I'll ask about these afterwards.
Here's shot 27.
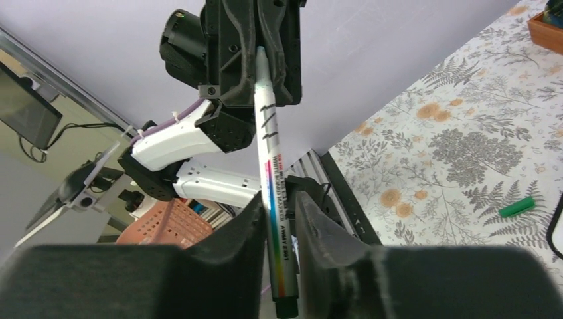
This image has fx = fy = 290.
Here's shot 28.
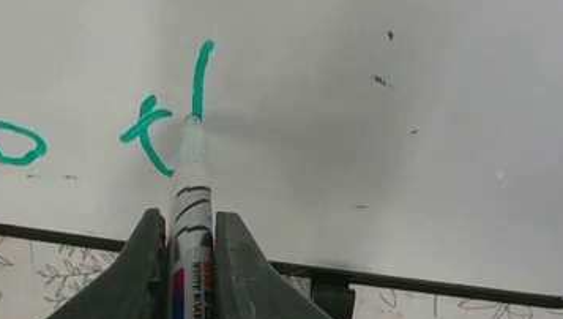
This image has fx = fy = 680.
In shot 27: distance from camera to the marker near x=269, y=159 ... 0.13 m
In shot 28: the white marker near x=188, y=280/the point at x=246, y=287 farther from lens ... The white marker near x=188, y=280
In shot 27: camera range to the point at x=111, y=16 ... 0.58 m
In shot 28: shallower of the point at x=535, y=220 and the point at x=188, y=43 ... The point at x=188, y=43
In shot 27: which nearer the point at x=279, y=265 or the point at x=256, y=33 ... The point at x=279, y=265
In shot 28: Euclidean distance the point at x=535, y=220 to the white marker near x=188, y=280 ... 0.13 m
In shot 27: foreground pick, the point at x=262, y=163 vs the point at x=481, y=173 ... The point at x=262, y=163
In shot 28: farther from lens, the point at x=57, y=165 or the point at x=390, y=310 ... The point at x=390, y=310
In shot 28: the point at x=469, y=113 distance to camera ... 0.19 m
